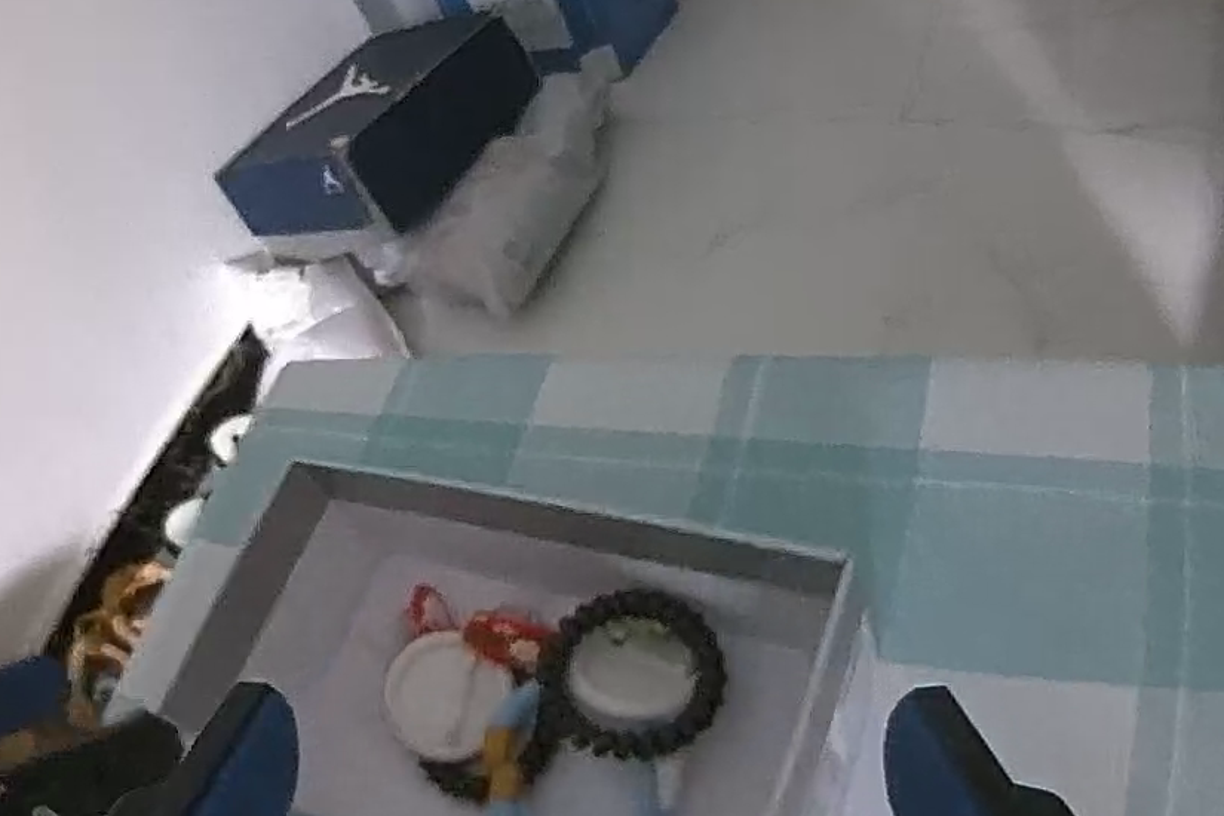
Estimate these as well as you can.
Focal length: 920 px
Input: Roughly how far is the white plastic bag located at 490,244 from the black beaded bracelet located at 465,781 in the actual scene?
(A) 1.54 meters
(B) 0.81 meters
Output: (B)
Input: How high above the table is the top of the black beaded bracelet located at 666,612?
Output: 0.03 meters.
